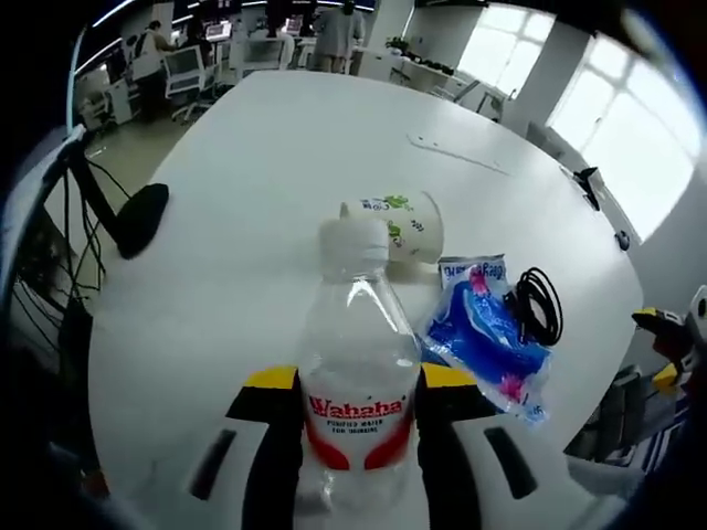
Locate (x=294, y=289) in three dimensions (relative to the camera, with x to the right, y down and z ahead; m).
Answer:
(-0.058, 0.023, 0.197)

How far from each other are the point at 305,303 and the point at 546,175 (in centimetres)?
100.8

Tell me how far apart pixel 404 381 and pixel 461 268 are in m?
0.171

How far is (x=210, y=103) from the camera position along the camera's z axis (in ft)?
5.820

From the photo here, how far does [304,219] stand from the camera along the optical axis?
0.241 meters

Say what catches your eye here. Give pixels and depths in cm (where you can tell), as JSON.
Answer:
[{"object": "clear Wahaha bottle", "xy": [357, 375]}, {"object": "paper cup", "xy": [403, 224], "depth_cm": 18.9}]

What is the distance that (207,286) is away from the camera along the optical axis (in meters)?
0.176

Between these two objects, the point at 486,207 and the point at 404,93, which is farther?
the point at 404,93

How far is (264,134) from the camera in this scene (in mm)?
324

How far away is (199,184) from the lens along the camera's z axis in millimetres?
236

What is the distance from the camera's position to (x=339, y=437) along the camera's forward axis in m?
0.080

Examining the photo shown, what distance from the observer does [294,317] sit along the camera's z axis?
0.184 m

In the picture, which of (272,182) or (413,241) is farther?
(272,182)

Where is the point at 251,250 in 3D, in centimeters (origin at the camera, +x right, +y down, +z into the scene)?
(-10.5, -1.3, 20.7)

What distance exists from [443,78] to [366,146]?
3393 millimetres

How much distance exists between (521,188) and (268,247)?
581 millimetres

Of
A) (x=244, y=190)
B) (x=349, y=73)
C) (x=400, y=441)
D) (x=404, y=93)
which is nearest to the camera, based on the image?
(x=400, y=441)

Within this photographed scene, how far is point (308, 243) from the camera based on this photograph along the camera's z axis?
0.742 feet
